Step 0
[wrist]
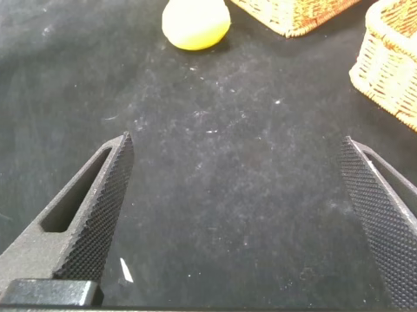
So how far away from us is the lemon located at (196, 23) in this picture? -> ~32.7 cm
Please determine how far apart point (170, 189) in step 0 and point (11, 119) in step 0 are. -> ~25.0 cm
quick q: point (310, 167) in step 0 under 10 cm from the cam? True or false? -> false
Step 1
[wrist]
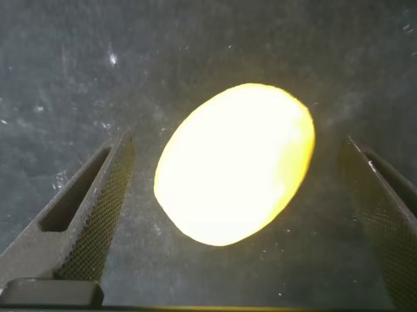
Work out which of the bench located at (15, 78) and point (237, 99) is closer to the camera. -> point (237, 99)
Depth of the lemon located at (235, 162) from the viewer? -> ~11.7 cm
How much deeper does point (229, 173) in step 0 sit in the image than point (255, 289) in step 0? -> ~5.5 cm
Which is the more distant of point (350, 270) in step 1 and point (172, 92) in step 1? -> point (350, 270) in step 1
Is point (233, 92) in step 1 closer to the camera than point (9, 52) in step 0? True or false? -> true
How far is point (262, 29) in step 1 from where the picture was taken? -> ~14.1 cm
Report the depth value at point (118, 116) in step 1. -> ~15.9 cm
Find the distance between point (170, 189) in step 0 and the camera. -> ~26.4 cm
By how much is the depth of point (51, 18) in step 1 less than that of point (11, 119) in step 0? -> 21.9 cm
